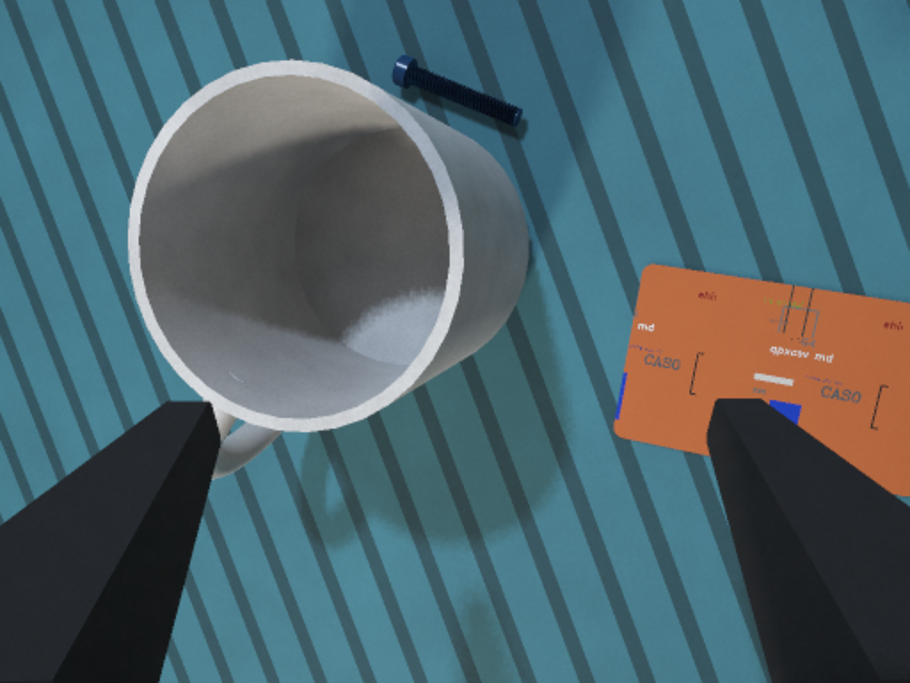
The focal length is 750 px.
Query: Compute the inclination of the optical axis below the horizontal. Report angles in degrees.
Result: 73 degrees
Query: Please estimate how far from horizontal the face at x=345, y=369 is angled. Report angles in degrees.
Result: 90 degrees
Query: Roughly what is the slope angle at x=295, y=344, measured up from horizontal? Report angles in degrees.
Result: 90 degrees
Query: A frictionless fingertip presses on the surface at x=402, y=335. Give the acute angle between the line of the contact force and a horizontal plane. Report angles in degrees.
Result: 90 degrees
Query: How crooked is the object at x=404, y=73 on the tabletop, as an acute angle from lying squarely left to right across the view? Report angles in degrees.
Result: 23 degrees
